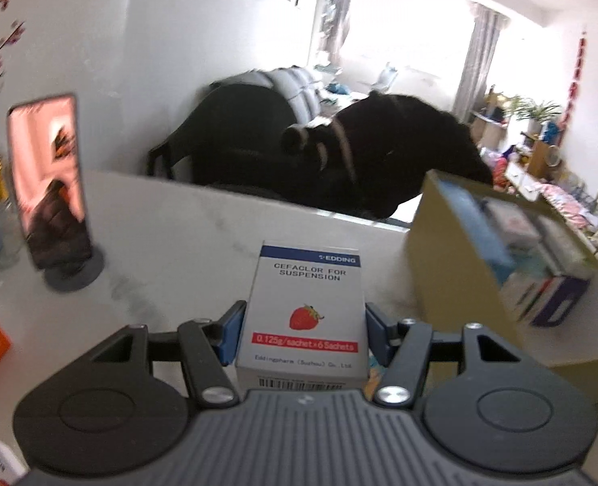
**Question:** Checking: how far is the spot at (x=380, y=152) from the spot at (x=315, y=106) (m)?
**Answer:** 1.75m

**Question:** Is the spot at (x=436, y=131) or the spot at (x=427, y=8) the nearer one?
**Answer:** the spot at (x=436, y=131)

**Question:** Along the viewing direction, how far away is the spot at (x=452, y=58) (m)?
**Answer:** 3.38m

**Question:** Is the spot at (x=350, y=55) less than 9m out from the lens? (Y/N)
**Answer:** Y

